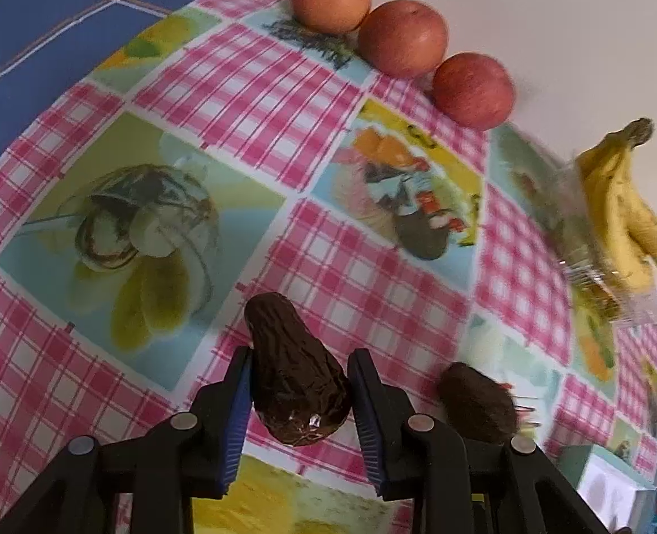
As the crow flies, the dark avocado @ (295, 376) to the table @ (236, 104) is 16.7 cm.
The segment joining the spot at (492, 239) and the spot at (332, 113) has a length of 14.4 cm.
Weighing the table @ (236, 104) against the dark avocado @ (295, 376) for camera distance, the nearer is the dark avocado.
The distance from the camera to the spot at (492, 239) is 23.5 cm.
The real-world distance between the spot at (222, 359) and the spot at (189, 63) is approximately 18.9 cm.
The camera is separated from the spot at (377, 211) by 20.1 cm.
